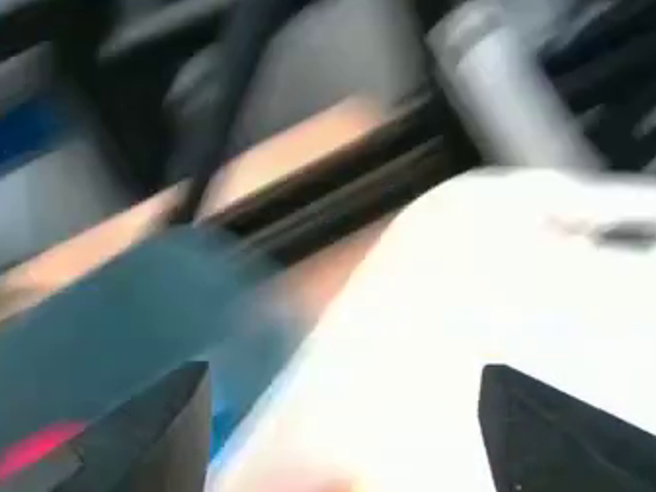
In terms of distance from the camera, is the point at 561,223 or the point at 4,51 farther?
the point at 4,51

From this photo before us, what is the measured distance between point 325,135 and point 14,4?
421mm

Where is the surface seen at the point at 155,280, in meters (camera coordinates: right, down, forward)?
(-0.092, 0.018, 0.330)

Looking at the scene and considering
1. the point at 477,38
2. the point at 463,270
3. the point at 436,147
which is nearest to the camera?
the point at 463,270

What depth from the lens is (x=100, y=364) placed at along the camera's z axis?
322mm

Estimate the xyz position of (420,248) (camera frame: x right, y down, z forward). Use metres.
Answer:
(0.040, 0.002, 0.279)

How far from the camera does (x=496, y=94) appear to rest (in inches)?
14.60

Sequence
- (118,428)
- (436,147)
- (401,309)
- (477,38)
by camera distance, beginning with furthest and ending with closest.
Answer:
(436,147), (477,38), (401,309), (118,428)

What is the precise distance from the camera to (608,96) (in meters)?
0.45

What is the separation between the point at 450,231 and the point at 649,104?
0.24 meters

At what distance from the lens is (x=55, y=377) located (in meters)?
0.31

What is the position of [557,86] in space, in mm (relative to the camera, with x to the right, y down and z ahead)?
(159, -110, 456)

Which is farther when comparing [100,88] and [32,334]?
[100,88]

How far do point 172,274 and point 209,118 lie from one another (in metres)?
0.09

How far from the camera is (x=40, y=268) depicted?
0.50m

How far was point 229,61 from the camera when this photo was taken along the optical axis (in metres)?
0.34

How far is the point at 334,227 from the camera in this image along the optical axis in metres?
0.41

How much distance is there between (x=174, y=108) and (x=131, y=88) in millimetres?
56

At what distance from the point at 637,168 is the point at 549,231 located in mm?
194

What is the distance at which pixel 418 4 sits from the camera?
1.202ft

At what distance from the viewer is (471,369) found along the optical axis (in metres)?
0.29

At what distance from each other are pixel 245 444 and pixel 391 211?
0.762 feet

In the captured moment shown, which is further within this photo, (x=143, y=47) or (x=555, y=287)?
(x=143, y=47)
